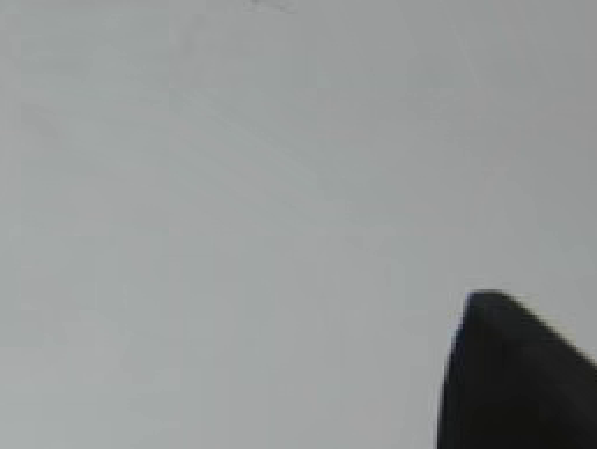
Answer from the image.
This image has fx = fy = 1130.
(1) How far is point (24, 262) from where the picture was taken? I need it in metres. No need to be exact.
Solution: The camera sees point (24, 262) at a depth of 0.37 metres.
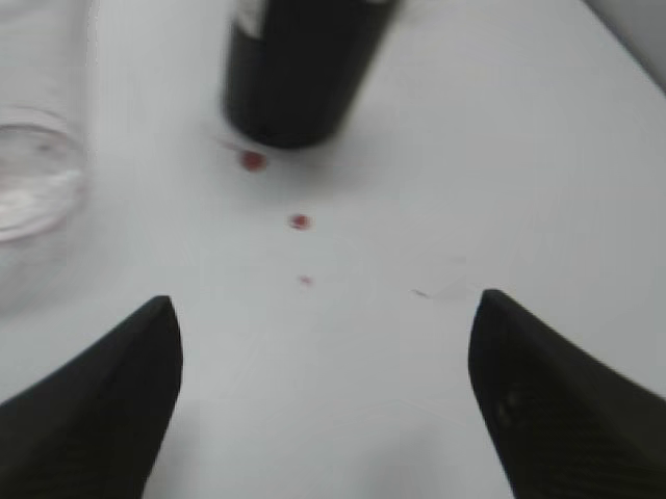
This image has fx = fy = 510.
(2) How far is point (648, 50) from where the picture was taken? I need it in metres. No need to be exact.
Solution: The camera sees point (648, 50) at a depth of 0.29 metres.
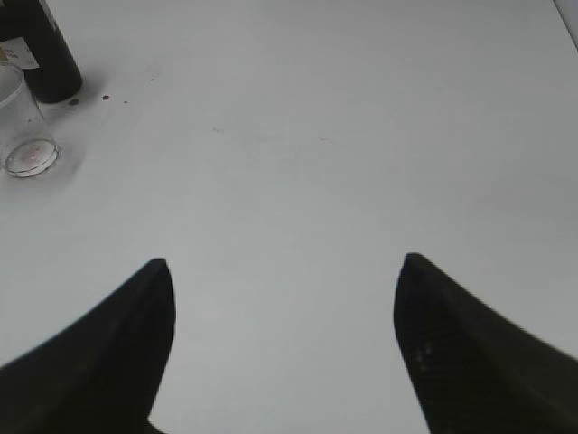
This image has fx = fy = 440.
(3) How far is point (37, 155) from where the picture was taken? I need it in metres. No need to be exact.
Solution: The camera sees point (37, 155) at a depth of 0.42 metres.
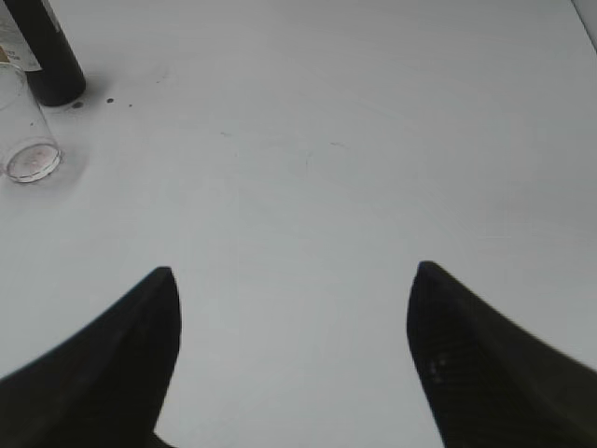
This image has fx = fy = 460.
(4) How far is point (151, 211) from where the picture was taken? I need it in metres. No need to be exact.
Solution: The camera sees point (151, 211) at a depth of 0.41 metres.
